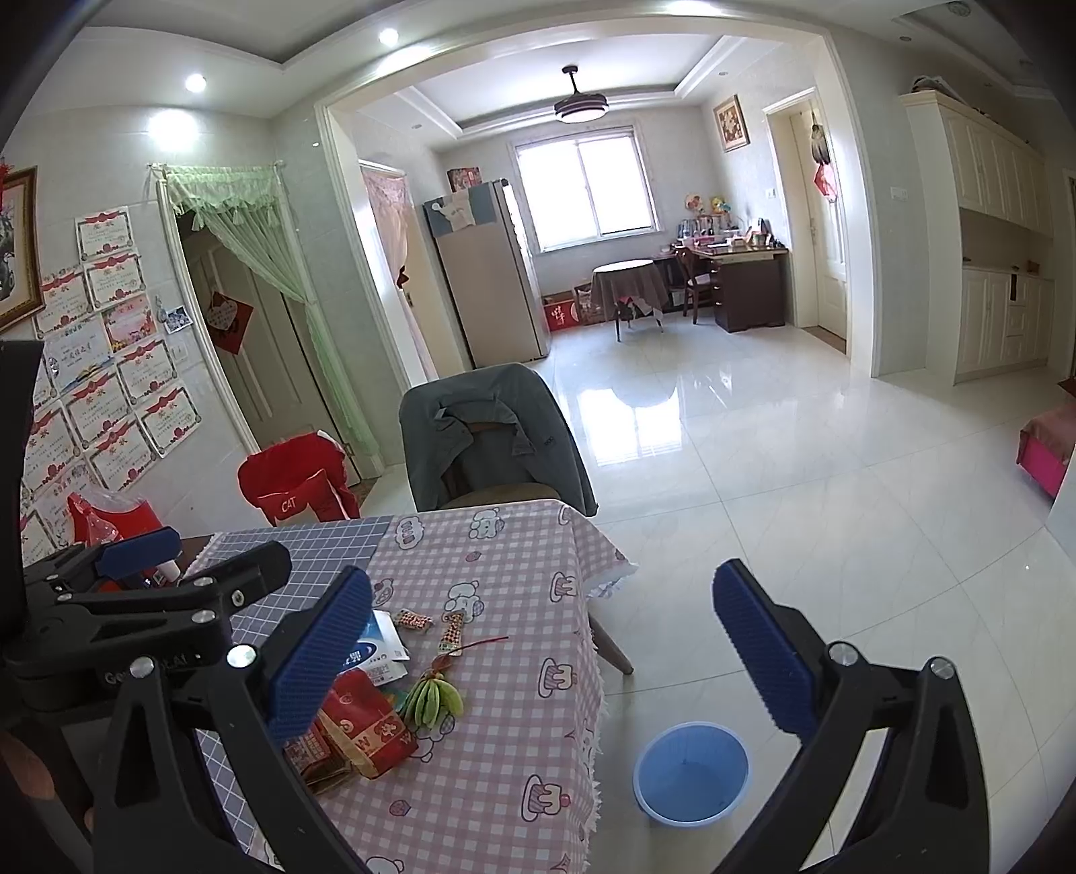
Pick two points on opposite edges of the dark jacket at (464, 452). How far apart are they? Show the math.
Actual span ≈ 55.5 cm
Endpoints: (405, 461), (572, 436)
Span in pixels = √((572 − 405)² + (461 − 436)²) = 169 px
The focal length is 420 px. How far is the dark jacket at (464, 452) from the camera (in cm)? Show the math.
Depth = focal length × actual span ÷ span in pixels = 420 × 55.5 ÷ 169 = 137.9 cm
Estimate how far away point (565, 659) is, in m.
0.450
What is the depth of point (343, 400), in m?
2.352
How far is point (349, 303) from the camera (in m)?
2.146
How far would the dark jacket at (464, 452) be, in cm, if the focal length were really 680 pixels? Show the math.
Depth = focal length × actual span ÷ span in pixels = 680 × 55.5 ÷ 169 = 223.3 cm
